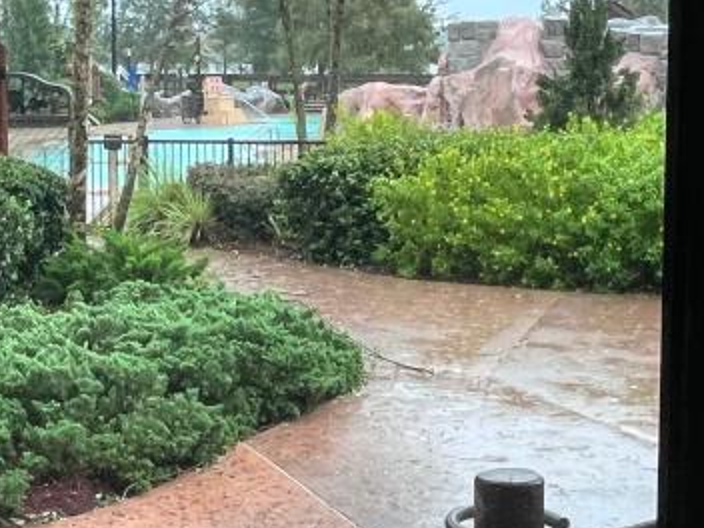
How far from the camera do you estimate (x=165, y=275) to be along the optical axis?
20.7ft

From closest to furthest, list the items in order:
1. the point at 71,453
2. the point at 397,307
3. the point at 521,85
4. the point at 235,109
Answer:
1. the point at 71,453
2. the point at 397,307
3. the point at 521,85
4. the point at 235,109

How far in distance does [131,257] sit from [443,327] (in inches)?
67.7

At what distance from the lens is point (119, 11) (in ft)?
52.9

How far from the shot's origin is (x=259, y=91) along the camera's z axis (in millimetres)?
24990

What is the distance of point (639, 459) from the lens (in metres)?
4.25

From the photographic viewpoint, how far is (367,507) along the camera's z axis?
3.74 m

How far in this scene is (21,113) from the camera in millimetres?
14101

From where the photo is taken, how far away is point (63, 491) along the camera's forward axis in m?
3.72

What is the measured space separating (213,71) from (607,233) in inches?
769

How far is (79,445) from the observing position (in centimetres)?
377

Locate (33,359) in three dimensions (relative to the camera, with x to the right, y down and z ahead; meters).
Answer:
(-1.14, 0.34, 4.27)

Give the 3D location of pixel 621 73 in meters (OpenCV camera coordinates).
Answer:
(2.29, -1.64, 10.56)

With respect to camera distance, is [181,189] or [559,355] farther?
[181,189]

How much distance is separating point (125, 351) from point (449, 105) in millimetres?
11150

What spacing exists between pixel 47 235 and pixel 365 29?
469 inches

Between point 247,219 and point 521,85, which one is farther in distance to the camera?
point 521,85

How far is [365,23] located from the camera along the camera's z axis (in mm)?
16963

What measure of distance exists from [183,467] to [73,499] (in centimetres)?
46

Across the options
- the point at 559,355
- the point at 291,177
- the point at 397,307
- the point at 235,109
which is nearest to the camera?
the point at 559,355

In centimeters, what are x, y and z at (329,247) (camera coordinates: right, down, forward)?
(-18, -13, 891)

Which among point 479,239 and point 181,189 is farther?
point 181,189

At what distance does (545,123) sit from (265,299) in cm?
547
